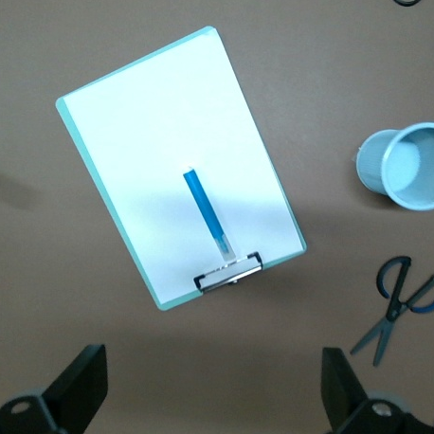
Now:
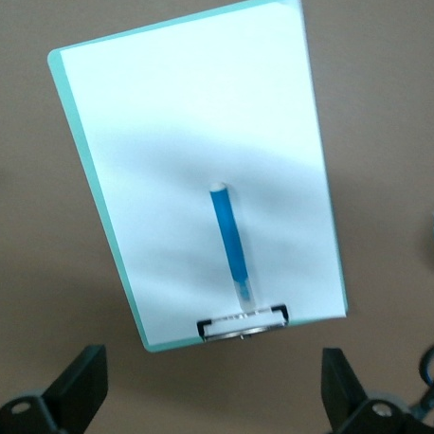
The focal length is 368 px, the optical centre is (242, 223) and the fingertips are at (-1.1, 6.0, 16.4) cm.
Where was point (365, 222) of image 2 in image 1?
[303, 176]
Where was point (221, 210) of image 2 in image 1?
[193, 186]
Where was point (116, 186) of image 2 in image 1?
[117, 186]
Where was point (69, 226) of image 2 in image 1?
[89, 223]
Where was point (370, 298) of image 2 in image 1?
[322, 234]
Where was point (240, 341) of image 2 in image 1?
[230, 287]
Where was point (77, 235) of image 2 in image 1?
[96, 228]
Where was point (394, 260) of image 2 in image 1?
[333, 201]
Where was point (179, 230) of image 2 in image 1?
[167, 208]
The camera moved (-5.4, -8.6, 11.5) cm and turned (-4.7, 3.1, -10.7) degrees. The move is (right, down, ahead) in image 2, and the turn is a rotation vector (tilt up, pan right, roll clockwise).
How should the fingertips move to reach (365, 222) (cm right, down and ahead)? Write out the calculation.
In image 1: (303, 176)
Lens distortion: small
With the camera's turn undone = (303, 176) rotated by (4.7, -3.1, 10.7) degrees = (294, 156)
Parallax in x = 294 - 365 = -71 px
Pixels from centre = 294 - 242 = 52 px
Depth = (focal length * move right - pixels from centre * move ahead) / parallax = (368 * (-5.4) - 52 * 11.5) / (-71) = (-1987.2 - 598) / (-71) = -2585.2 / (-71) = 36.4 cm
Right of the camera = (x - centre x) * depth / focal length = (365 - 242) * 36.4 / 368 = 12.2 cm
Down from the camera = (y - centre y) * depth / focal length = (222 - 223) * 36.4 / 368 = -0.1 cm
Offset = (right, down, depth) - fingertips = (12.2, -0.1, 36.4) - (-1.1, 6.0, 16.4) = (13.3, -6.1, 20.0) cm
Between the fingers? no
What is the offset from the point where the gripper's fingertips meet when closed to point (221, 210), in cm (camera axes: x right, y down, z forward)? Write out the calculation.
In image 1: (193, 186)
Lens distortion: small
With the camera's turn undone = (193, 186) rotated by (4.7, -3.1, 10.7) degrees = (183, 144)
Parallax in y = 144 - 210 = -66 px
Pixels from centre = 144 - 223 = -79 px
Depth = (focal length * move down - pixels from centre * move ahead) / parallax = (368 * (-8.6) - (-79) * 11.5) / (-66) = (-3164.8 - (-908.5)) / (-66) = -2256.3 / (-66) = 34.2 cm
Right of the camera = (x - centre x) * depth / focal length = (221 - 242) * 34.2 / 368 = -2.0 cm
Down from the camera = (y - centre y) * depth / focal length = (210 - 223) * 34.2 / 368 = -1.2 cm
Offset = (right, down, depth) - fingertips = (-2.0, -1.2, 34.2) - (-1.1, 6.0, 16.4) = (-0.9, -7.2, 17.8) cm
Between the fingers? no
